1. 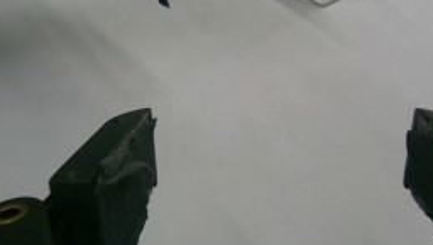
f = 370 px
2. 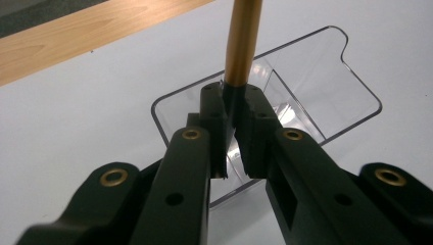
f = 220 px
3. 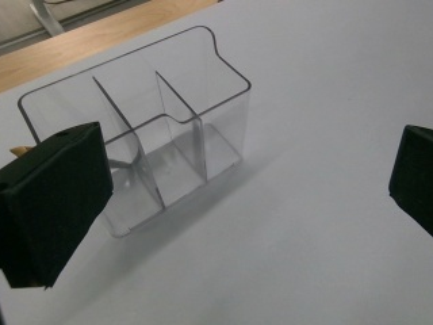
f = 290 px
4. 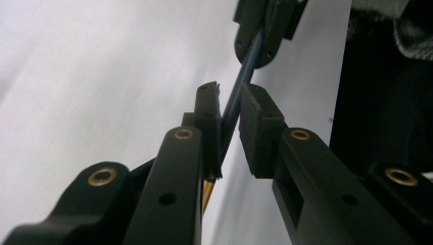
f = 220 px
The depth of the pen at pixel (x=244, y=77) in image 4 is 0.11m.
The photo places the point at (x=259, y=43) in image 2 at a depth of 0.26m.
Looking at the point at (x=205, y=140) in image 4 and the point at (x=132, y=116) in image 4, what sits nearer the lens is the point at (x=205, y=140) in image 4.
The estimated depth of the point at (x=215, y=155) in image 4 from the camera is 0.09m.
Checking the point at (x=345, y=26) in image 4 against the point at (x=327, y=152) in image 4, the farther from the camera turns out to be the point at (x=345, y=26) in image 4.
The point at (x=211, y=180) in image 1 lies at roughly 0.22m from the camera.
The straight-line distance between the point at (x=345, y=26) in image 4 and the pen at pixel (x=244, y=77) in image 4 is 0.15m.
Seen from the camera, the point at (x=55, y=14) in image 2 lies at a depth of 1.11m.
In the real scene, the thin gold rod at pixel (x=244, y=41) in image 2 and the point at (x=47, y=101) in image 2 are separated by 0.23m, point to point.
